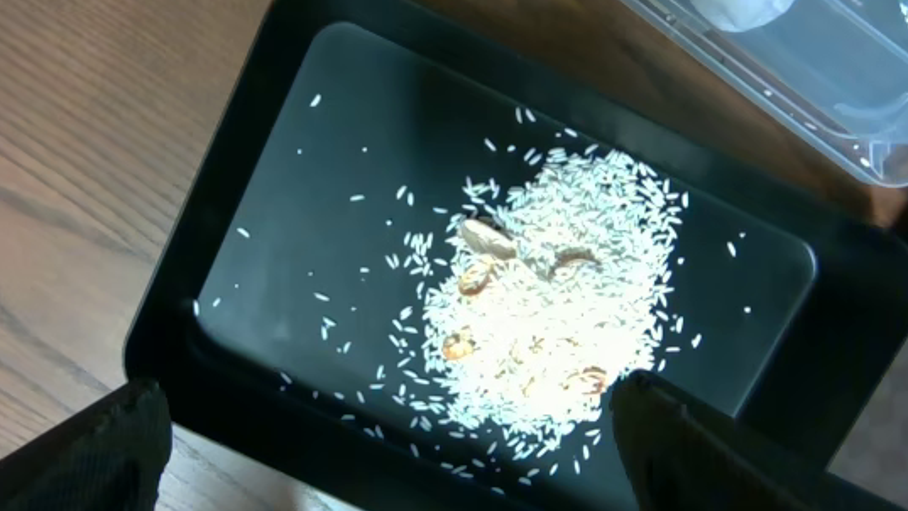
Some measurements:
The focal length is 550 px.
Only counting the approach direction, the black tray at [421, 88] is forward of the fingertip plane by seventeen centimetres.
In the wrist camera image, pointing straight at the black tray requires the gripper to move up.
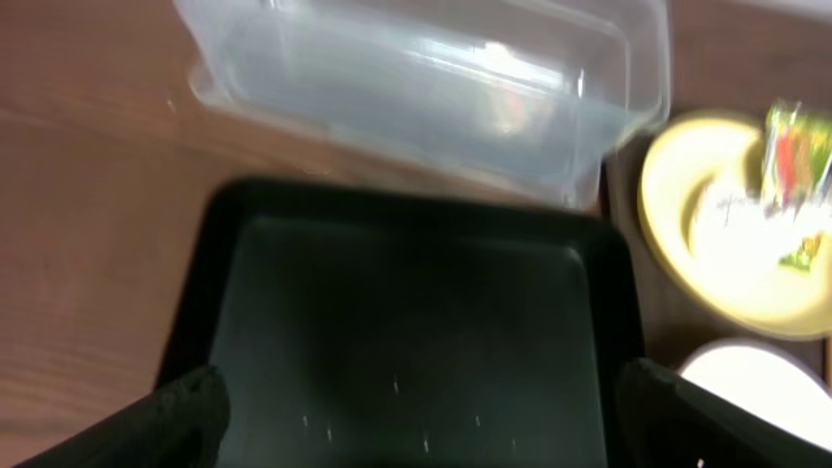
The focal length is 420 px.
Only counting the approach direction, the black tray at [414, 326] is forward of the fingertip plane by fifteen centimetres.
